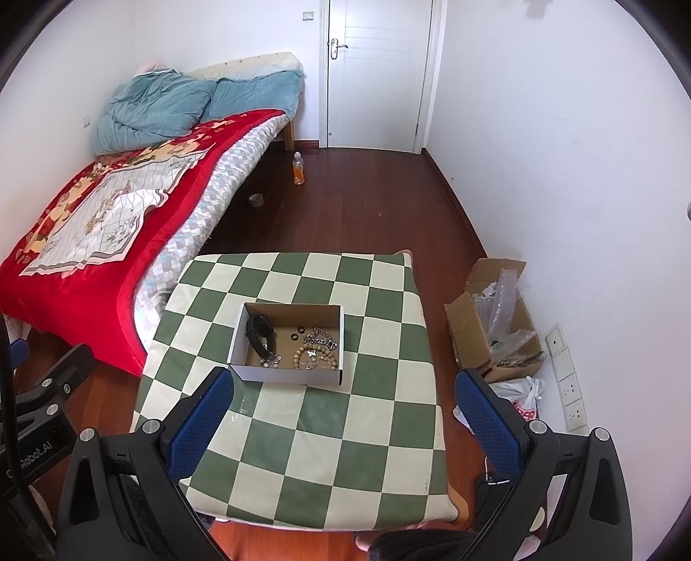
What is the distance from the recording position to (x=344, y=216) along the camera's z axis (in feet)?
4.908

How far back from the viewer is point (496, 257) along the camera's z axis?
1.130m

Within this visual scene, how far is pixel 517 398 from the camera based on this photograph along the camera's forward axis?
2.117ft

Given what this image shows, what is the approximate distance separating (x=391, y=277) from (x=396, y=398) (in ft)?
0.912

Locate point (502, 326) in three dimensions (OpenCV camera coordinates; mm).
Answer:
(621, 131, 903)

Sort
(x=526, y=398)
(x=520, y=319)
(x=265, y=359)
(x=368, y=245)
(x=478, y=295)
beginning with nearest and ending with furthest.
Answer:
(x=265, y=359) → (x=526, y=398) → (x=520, y=319) → (x=478, y=295) → (x=368, y=245)

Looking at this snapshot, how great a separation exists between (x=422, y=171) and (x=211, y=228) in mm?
1787

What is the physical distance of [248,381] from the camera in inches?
17.22

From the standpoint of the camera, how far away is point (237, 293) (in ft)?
1.833

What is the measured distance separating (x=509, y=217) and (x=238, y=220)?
4.742ft

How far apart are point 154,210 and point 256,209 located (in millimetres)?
865

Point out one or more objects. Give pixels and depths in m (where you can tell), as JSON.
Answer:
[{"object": "wooden floor", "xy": [366, 207], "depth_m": 1.567}, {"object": "wooden bead bracelet", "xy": [313, 358]}, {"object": "small cardboard box", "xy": [287, 373], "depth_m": 0.399}, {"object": "bed", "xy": [86, 242]}, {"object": "black watch", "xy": [258, 332], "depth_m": 0.481}, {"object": "checkered table", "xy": [328, 435], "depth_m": 0.386}]

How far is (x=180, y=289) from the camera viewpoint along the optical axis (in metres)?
0.559

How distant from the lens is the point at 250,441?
37.0cm

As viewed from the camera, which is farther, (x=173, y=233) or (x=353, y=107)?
(x=353, y=107)

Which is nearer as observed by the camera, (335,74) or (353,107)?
(335,74)

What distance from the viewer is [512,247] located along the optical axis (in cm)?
99.0

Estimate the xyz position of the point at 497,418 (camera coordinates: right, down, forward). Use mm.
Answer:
(52, 42, 71)
